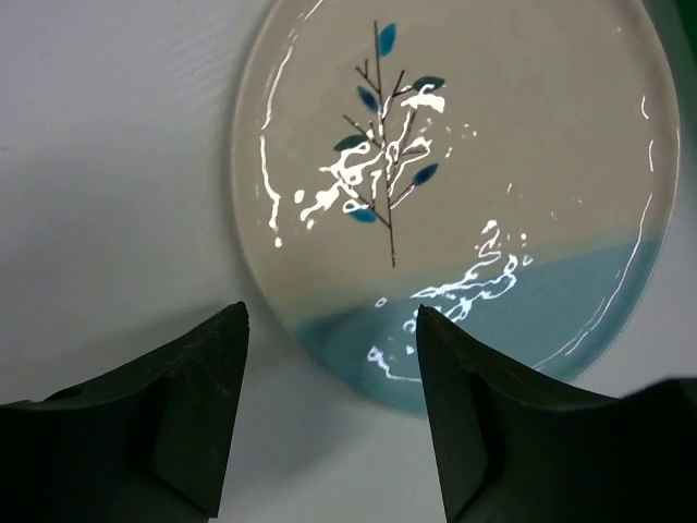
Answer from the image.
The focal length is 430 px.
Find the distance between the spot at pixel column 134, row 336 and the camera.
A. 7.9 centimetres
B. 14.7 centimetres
B. 14.7 centimetres

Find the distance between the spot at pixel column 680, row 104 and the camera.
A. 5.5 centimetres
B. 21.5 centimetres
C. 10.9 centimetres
B. 21.5 centimetres

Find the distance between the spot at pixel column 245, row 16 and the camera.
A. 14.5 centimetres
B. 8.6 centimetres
A. 14.5 centimetres

